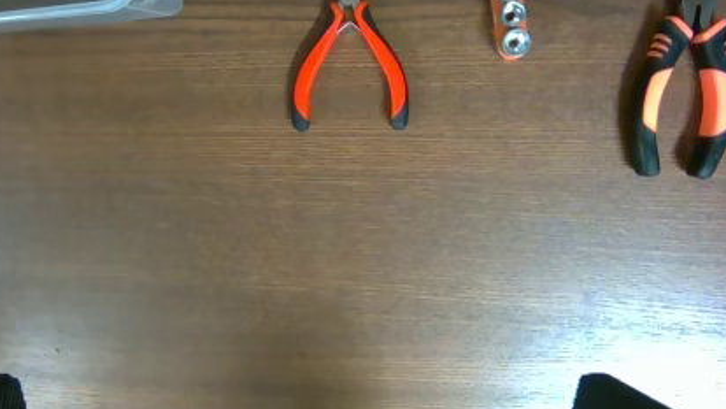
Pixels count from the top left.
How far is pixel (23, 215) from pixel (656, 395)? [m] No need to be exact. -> Around 0.46 m, point to point.
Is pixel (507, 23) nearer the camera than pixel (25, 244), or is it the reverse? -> Closer: pixel (507, 23)
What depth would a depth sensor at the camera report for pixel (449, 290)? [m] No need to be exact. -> It's 0.39 m away.
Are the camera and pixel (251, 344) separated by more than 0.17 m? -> yes
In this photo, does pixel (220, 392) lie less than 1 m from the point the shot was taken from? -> yes
